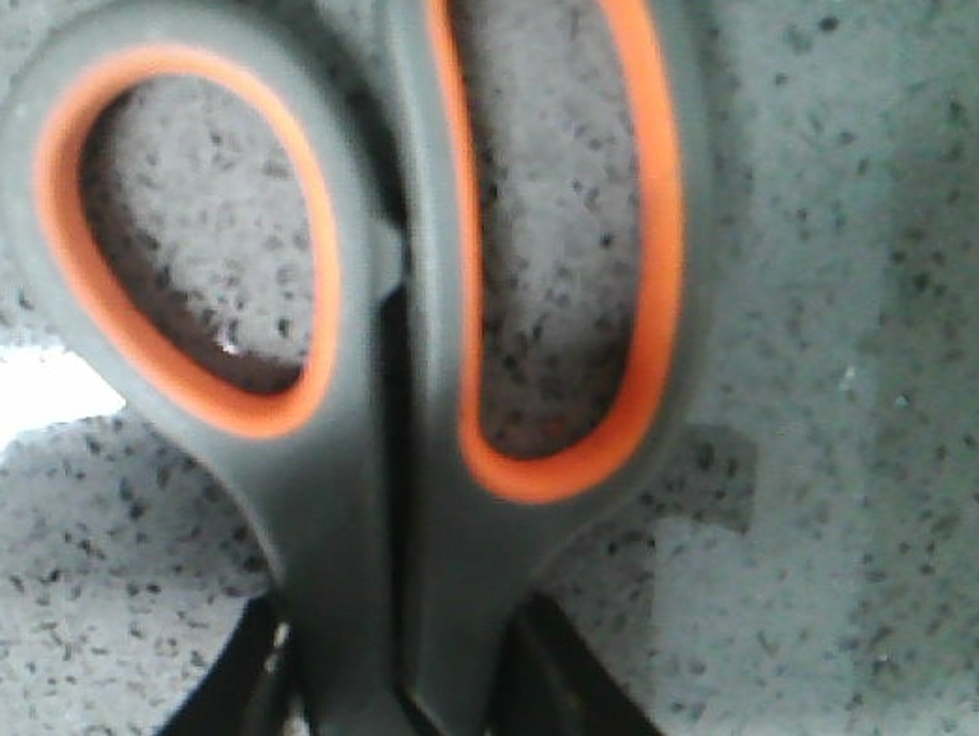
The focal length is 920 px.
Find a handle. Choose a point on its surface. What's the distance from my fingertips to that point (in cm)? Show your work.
Where the fingertips would meet: pixel (398, 665), depth ≈ 11.7 cm
Handle: pixel (297, 453), depth ≈ 9.9 cm
Forward = object depth - fingertip depth = 9.9 - 11.7 = -1.8 cm
Right of the fingertips ≈ -1.1 cm
Down from the fingertips ≈ -2.8 cm
Total distance = √(forward² + right² + down²) = √((-1.8)² + (-1.1)² + (-2.8)²) = 3.5 cm
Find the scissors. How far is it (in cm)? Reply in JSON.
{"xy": [406, 537], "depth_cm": 10.4}
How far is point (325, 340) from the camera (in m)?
0.10
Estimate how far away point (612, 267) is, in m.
0.11
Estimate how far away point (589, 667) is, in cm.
9.7
